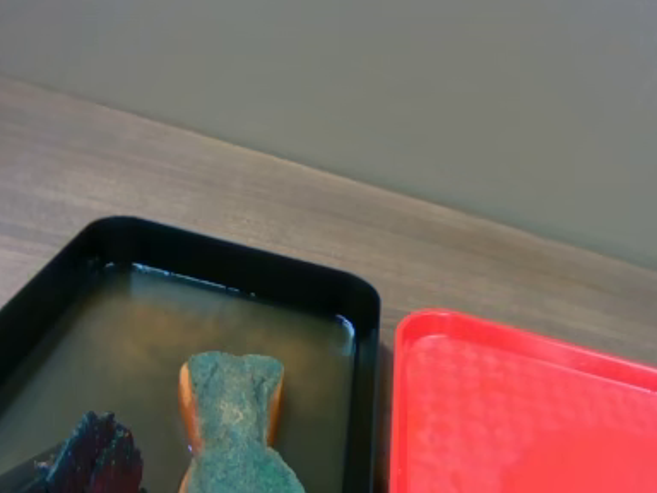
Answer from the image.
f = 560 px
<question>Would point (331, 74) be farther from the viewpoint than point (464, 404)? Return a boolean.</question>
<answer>True</answer>
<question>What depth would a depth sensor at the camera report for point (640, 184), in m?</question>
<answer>Around 0.581 m.</answer>
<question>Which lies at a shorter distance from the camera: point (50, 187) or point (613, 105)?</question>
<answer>Point (50, 187).</answer>
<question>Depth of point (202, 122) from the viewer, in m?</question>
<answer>Around 0.601 m.</answer>
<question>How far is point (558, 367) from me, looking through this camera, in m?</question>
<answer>Around 0.410 m.</answer>
